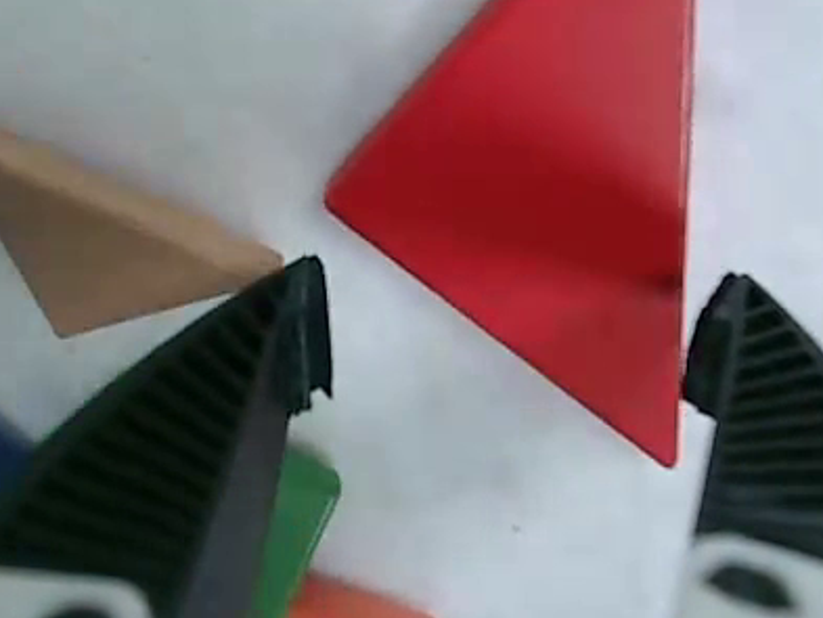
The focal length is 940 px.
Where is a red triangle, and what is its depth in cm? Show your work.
Pixel: (553, 153)
Edge pixels: (383, 118), (690, 130)
Size in pixels = sqrt((690 - 383)**2 + (130 - 118)**2) = 307 px
Actual size ~ 4.1 cm
Depth = focal length * actual size / size in pixels = 940 * 4.1 / 307 = 12.6 cm
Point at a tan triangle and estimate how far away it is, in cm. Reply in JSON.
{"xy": [103, 239], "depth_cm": 13.4}
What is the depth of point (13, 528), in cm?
8.2
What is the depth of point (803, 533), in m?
0.083
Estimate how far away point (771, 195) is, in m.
0.131
